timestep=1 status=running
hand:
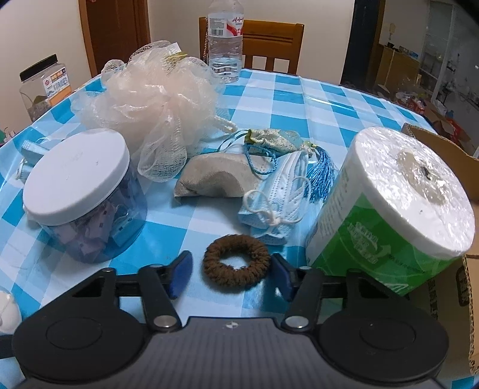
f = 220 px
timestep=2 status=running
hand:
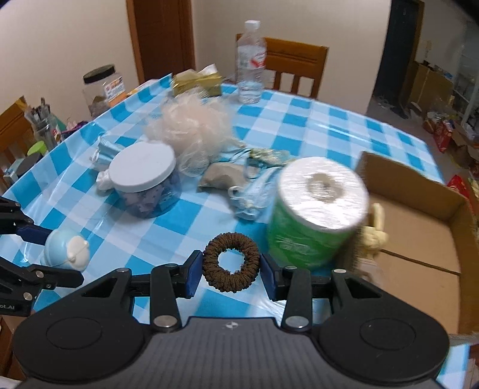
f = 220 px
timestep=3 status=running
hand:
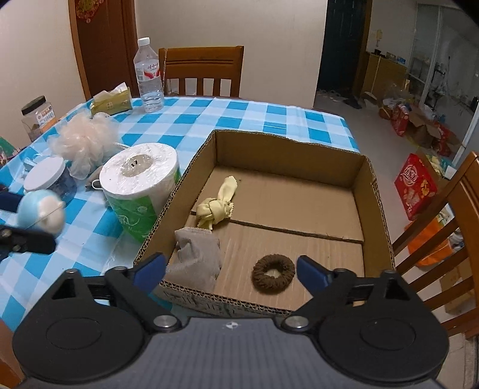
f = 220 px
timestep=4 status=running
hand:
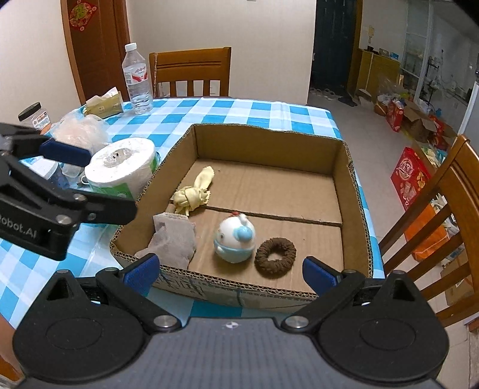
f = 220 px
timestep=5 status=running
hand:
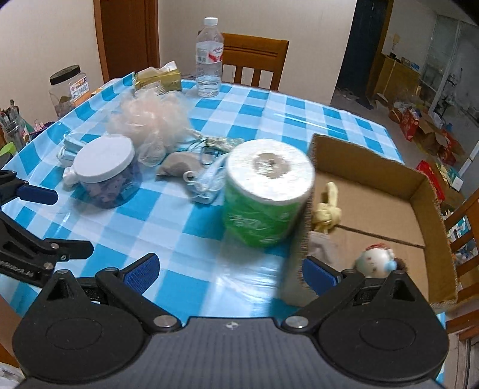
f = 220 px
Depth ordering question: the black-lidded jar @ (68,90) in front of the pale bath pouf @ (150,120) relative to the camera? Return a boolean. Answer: False
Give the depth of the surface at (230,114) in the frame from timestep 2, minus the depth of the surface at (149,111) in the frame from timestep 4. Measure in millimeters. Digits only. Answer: -251
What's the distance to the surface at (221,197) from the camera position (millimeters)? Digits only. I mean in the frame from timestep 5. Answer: 328
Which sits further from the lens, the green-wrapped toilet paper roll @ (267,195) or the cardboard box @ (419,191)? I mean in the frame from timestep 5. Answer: cardboard box
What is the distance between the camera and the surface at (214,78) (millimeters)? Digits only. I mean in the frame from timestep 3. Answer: 874
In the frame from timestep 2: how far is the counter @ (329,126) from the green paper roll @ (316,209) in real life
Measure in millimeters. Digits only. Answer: 379
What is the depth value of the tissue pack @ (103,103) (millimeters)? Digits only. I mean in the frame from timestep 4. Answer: 573
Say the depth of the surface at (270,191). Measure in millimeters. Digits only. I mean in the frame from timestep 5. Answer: 216
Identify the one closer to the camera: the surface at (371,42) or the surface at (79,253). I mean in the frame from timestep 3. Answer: surface at (79,253)
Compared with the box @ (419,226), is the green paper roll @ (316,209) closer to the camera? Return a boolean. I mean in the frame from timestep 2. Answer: True
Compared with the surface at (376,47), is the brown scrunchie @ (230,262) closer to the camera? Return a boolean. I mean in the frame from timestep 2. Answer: True
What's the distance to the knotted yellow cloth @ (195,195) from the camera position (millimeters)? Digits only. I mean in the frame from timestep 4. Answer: 288
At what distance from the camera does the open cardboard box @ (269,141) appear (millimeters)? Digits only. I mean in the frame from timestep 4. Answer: 346
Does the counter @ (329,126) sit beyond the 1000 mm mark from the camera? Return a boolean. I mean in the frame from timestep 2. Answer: False
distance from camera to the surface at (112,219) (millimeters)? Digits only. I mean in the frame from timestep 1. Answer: 148
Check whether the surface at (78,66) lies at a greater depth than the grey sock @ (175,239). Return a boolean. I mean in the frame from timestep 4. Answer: True
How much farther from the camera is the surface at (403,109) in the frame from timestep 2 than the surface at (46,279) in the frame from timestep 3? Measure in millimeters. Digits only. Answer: 2264
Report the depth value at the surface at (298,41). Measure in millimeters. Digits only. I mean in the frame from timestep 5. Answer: 1533
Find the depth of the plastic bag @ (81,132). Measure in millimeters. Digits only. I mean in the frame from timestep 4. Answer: 357
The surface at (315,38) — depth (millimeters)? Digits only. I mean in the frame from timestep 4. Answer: 2715
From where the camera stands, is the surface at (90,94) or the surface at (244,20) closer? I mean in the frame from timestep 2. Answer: surface at (90,94)
